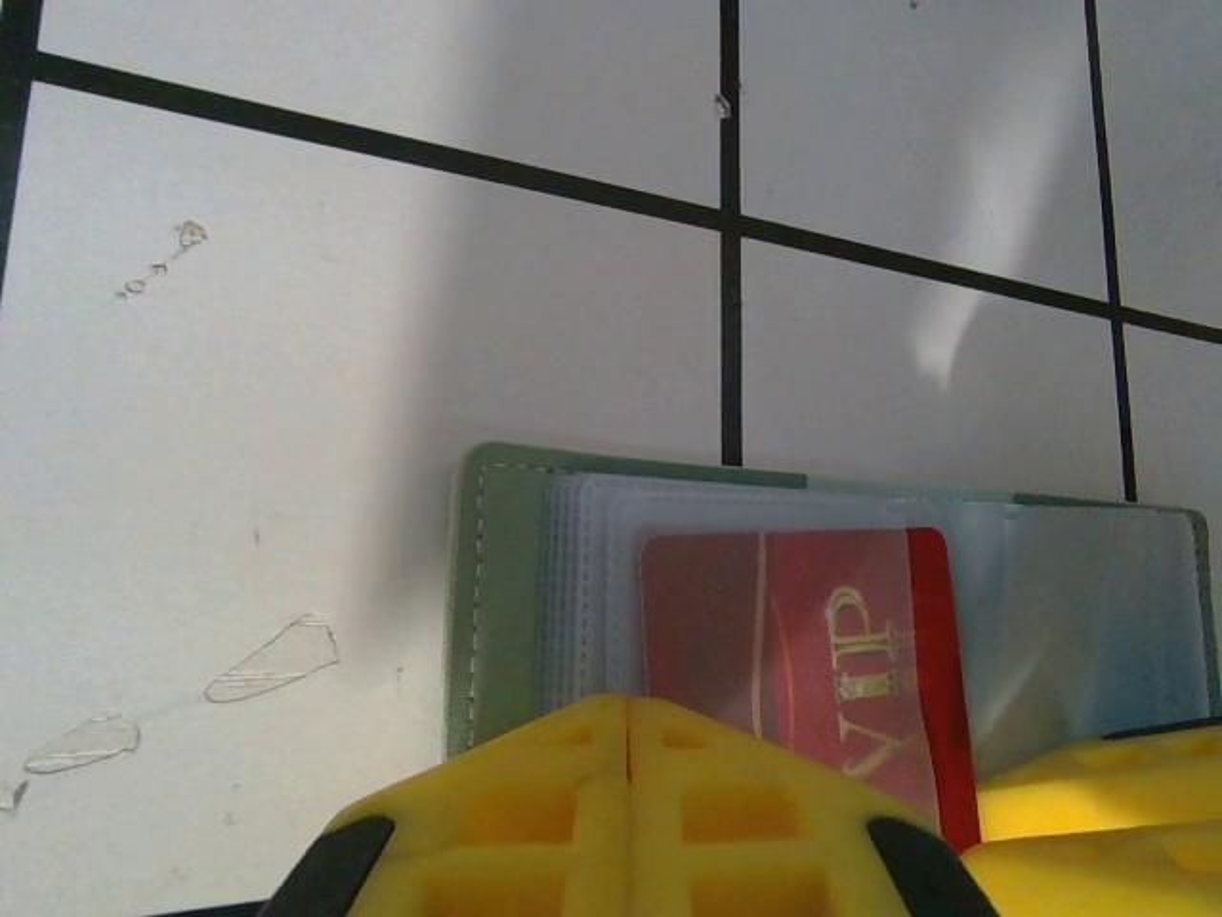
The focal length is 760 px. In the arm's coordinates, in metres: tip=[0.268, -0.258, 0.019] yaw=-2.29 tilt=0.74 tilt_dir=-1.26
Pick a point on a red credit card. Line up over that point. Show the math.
Red credit card: pixel (802, 650)
Spot straight below the gripper: (576, 719)
Error right in the picture: about 0.030 m
Error up in the picture: about 0.010 m
Picture right, in the arm's axes = (cos(yaw), sin(yaw)) = (cos(-2.29), sin(-2.29)) = (-0.659, -0.752)
Picture up, in the arm's axes = (-sin(yaw), cos(yaw)) = (0.752, -0.659)
Move = error right * picture right + error up * picture up = 0.030 * (-0.659, -0.752) + 0.010 * (0.752, -0.659) = (-0.012, -0.029) m
New position = tip + move = (0.268, -0.258) + (-0.012, -0.029) = (0.256, -0.287) m
Distance to move = sqrt((-0.012)^2 + (-0.029)^2) = 0.031 m
Lined up before moving (within 0.02 m)? 0.031 >= 0.02, so no
